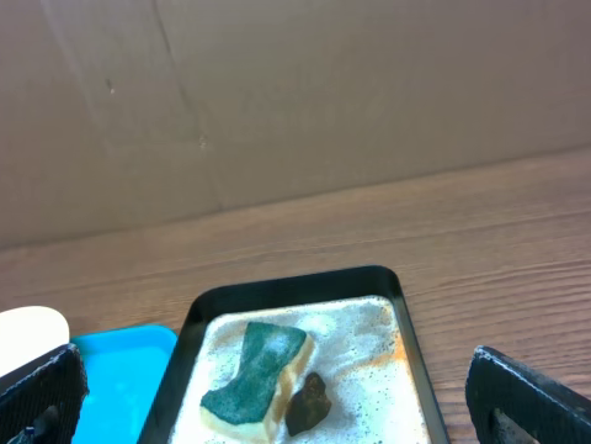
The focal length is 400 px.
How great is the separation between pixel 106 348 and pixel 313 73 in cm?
42.1

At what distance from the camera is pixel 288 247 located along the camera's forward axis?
50.9 centimetres

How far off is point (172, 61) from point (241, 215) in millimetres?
243

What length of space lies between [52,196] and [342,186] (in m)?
0.488

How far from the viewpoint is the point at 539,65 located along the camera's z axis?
53.1cm

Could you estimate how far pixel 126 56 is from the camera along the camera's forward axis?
0.537m

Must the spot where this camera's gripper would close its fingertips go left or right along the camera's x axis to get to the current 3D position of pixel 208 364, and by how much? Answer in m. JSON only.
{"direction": "left", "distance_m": 0.066}

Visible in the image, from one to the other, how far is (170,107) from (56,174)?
0.237 metres

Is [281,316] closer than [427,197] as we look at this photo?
Yes

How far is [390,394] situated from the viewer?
0.279m

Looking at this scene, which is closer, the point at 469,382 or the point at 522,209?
the point at 469,382

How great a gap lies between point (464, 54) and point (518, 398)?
54.5 cm

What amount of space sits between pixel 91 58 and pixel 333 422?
0.549m

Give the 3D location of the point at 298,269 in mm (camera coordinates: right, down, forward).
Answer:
(3, 54, 458)

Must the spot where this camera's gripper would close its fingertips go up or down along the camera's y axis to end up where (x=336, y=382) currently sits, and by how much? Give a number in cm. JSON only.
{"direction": "down", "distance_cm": 8.2}

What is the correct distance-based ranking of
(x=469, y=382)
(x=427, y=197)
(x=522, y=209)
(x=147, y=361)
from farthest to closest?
(x=427, y=197), (x=522, y=209), (x=147, y=361), (x=469, y=382)

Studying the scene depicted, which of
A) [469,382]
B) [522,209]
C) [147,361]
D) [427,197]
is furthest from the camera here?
[427,197]

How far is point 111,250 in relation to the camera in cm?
60.9

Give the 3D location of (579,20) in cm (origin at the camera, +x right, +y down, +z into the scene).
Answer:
(34.7, -24.7, 50.5)

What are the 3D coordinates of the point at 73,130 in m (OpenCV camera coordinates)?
(-0.342, -0.141, 0.592)

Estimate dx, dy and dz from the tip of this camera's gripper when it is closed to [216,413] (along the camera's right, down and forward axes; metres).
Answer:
(-0.048, 0.095, 0.173)

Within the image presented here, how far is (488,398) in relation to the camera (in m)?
0.088

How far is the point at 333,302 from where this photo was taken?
0.370 m

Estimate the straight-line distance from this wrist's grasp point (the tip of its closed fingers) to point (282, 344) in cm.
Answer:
22.2

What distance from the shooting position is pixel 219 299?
373mm

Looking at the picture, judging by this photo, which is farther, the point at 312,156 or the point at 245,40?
the point at 312,156

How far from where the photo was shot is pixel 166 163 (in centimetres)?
61.6
